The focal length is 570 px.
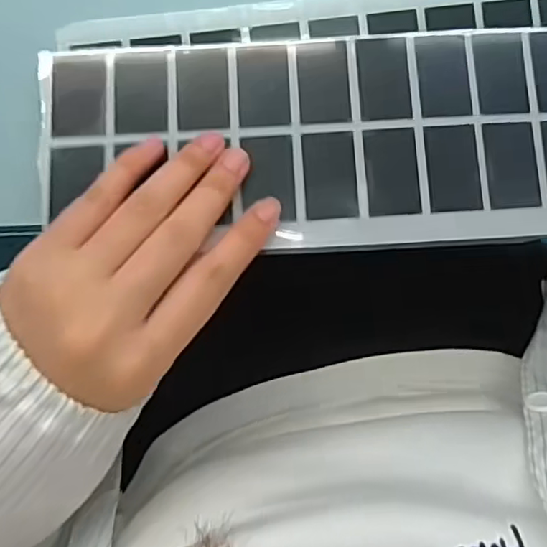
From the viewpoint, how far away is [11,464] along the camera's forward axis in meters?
0.23

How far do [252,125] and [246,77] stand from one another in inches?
0.94

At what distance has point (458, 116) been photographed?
25.4 cm

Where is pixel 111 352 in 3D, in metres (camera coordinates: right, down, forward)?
(-0.057, 0.024, 0.217)

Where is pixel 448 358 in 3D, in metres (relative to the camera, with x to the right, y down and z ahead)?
(0.116, 0.049, 0.389)

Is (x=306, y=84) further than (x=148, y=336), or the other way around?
(x=306, y=84)

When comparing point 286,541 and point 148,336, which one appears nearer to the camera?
point 148,336

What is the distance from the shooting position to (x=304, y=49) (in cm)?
25.5

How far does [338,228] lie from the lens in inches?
10.17

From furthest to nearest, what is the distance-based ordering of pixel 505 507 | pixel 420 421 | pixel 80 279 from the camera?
pixel 420 421
pixel 505 507
pixel 80 279

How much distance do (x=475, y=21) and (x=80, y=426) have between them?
24.5cm

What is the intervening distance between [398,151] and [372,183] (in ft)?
0.07

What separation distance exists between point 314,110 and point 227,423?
7.60 inches

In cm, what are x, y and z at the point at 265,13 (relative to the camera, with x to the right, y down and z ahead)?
(-0.4, -13.0, 25.8)

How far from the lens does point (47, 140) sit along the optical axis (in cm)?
26.1

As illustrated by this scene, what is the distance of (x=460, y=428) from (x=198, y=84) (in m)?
0.22

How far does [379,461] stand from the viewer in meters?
0.29

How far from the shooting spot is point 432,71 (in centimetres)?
25.2

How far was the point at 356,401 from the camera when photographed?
0.36 metres

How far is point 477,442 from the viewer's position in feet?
0.95

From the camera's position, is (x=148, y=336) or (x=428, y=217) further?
(x=428, y=217)

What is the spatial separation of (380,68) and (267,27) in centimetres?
5.9

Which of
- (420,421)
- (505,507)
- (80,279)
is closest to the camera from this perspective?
(80,279)
